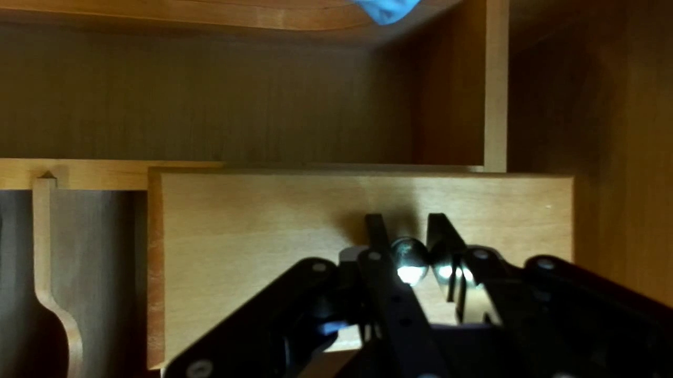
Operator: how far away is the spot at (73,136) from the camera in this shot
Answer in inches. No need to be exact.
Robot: 14 inches.
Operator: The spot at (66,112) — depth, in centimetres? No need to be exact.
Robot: 36 centimetres.
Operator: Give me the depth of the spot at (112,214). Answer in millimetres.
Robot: 301 millimetres.
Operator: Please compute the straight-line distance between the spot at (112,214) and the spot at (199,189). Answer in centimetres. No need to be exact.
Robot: 19 centimetres.
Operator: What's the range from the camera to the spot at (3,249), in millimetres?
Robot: 278 millimetres.
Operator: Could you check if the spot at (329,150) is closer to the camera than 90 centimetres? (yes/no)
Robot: Yes.
